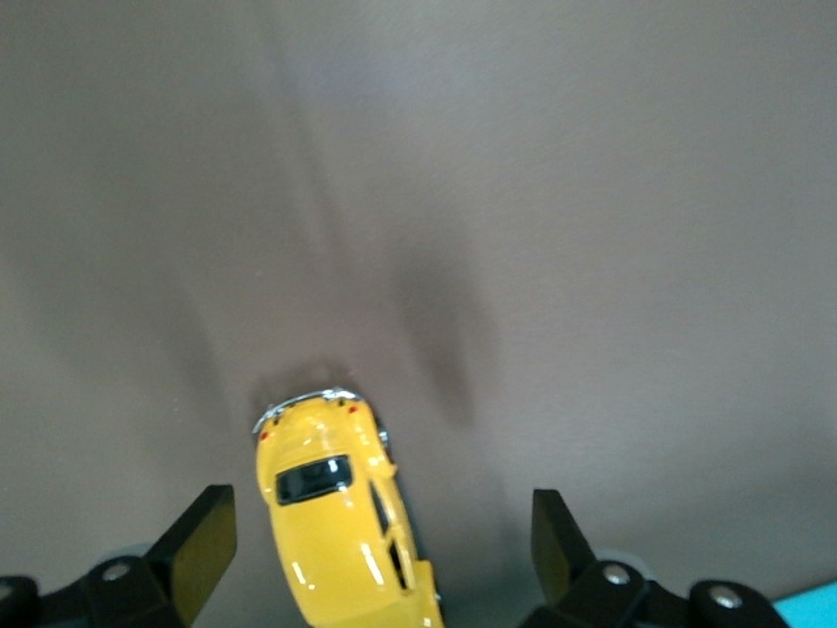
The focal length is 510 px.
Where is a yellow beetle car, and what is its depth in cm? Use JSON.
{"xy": [356, 572], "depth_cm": 16.2}
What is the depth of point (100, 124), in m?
0.17
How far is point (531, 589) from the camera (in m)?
0.20
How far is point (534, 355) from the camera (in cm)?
19.0
